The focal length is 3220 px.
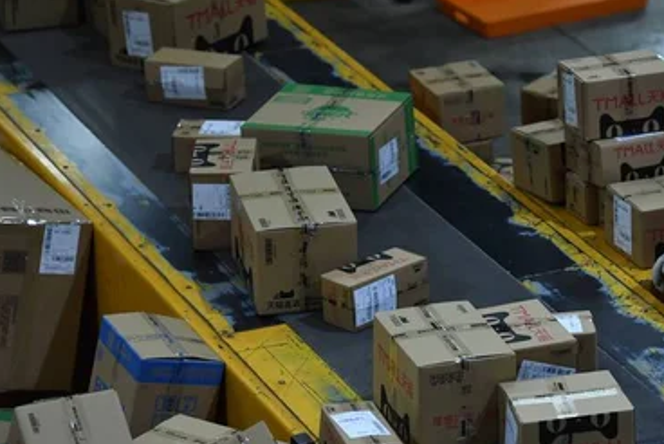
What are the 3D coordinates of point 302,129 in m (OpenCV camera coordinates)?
(-0.09, -0.29, 10.09)

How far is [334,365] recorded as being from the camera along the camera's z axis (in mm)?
8673

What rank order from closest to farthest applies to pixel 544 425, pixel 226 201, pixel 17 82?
pixel 544 425 < pixel 226 201 < pixel 17 82

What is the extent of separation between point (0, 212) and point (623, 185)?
1918 mm

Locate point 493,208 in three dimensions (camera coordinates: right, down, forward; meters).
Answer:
(0.52, -0.04, 10.37)

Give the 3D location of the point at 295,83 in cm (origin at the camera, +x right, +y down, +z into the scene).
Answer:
(-13, -48, 1113)

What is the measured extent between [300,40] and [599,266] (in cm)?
333

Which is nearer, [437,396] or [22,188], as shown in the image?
[437,396]

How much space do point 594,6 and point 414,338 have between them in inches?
361

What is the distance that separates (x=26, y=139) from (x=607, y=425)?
13.4 feet

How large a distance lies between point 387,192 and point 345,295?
1.52 m

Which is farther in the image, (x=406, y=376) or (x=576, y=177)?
(x=576, y=177)

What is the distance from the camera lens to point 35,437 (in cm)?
755

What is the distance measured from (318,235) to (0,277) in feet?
4.37

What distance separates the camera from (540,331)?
8.00m

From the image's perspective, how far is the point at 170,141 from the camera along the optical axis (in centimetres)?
1112

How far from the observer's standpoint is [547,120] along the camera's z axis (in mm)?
10682

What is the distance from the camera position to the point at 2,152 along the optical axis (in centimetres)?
1103

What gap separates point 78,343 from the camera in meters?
10.5

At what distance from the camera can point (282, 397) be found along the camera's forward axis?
8.42m

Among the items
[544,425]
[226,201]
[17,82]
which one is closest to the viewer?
[544,425]

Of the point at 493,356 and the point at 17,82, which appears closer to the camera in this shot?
the point at 493,356

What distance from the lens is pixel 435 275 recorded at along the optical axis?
9.49 meters
